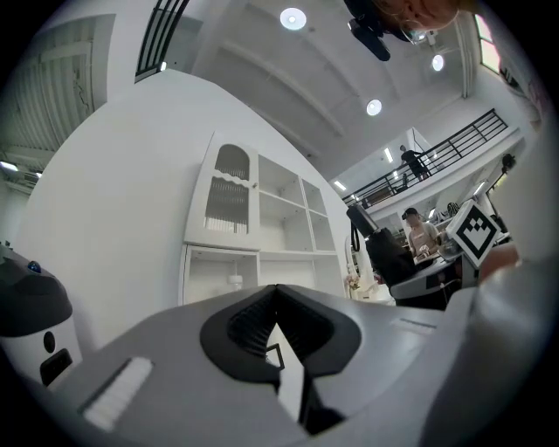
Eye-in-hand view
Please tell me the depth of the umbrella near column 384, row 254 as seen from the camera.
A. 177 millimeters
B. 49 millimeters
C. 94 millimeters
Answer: A
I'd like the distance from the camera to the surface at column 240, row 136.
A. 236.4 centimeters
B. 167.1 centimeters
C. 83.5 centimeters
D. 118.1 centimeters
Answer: D
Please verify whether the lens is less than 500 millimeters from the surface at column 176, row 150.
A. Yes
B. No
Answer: B
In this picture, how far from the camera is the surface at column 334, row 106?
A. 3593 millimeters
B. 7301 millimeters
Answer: A
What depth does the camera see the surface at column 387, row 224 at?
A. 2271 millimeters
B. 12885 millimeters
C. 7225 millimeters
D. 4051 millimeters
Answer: D
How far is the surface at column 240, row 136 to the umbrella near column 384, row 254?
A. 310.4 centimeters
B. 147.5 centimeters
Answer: B
